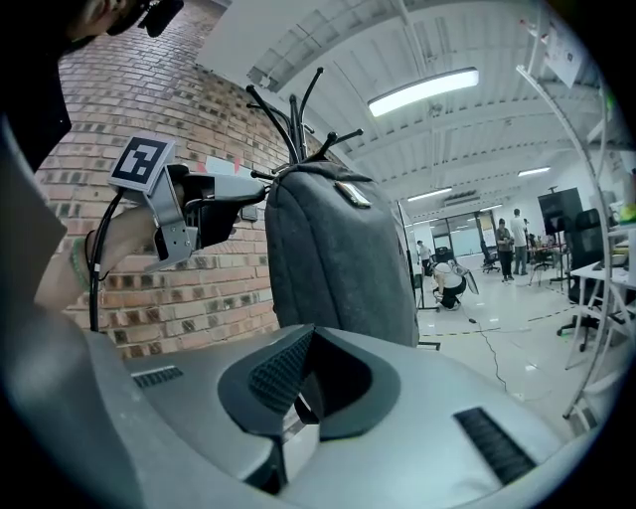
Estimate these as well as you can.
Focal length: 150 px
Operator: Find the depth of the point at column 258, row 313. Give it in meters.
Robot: 0.665 meters.
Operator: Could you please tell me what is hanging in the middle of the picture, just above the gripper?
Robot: It is a dark grey backpack.
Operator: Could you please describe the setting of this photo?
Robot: An indoor office or workshop space.
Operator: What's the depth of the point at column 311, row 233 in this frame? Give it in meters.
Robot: 0.172 meters.
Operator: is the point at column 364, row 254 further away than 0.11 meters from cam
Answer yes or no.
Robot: Yes.
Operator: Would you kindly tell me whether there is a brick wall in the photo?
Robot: Yes, there is.
